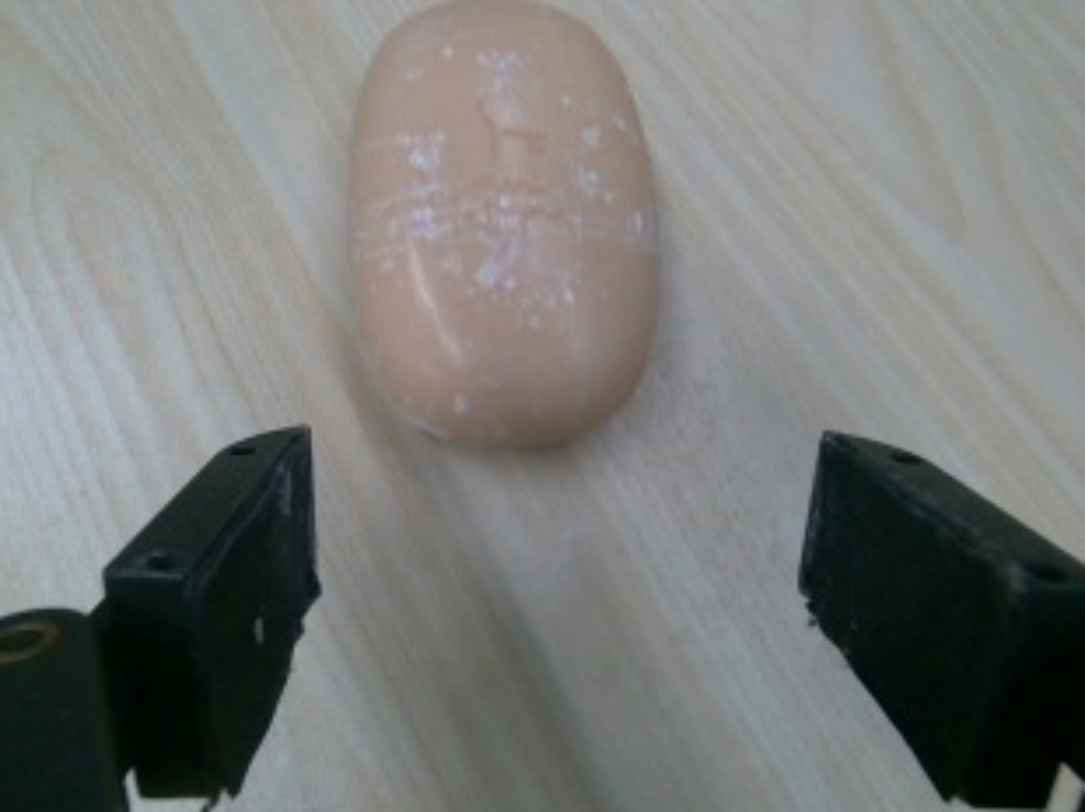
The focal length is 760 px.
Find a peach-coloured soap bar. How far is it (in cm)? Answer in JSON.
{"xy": [505, 201], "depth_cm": 13.5}
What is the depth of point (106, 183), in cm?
15.7
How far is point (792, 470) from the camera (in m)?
0.155
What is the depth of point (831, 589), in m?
0.091
